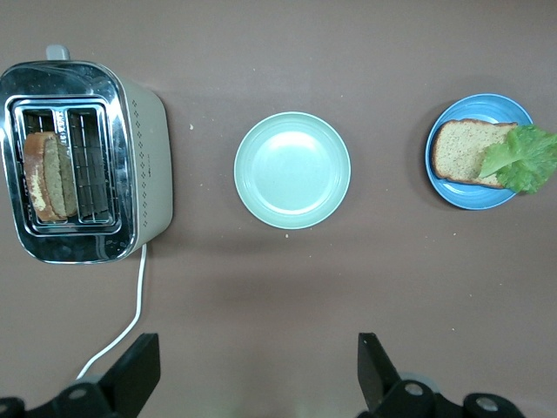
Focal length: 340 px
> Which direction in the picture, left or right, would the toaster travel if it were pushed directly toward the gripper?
right
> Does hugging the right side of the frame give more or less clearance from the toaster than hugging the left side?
more
